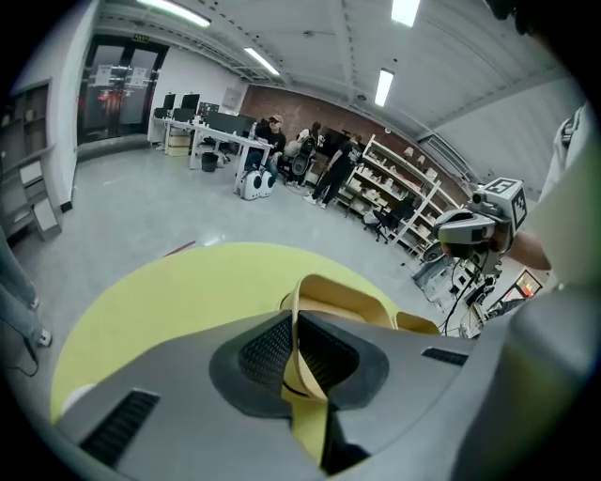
<question>am i right that the spot at pixel (354, 209) is further from camera than the spot at pixel (324, 226)</question>
<answer>Yes.</answer>
<question>am i right that the spot at pixel (425, 257) is further from camera than the spot at pixel (395, 241)</question>
<answer>No.</answer>
<question>am i right that the spot at pixel (412, 268) is further from camera than the spot at pixel (362, 178)</question>
<answer>No.</answer>
<question>Could you tell me how far apart the spot at pixel (395, 241) and the spot at pixel (354, 209) really are in meters? Digits only.</question>
<answer>1.39</answer>
<question>Is distance camera to the spot at pixel (336, 169) smaller than 3m?</question>
<answer>Yes.</answer>
<question>Give an estimate of the distance between the spot at pixel (362, 178) and the spot at pixel (336, 169). I need it in meters. Digits only.</question>
<answer>1.46</answer>
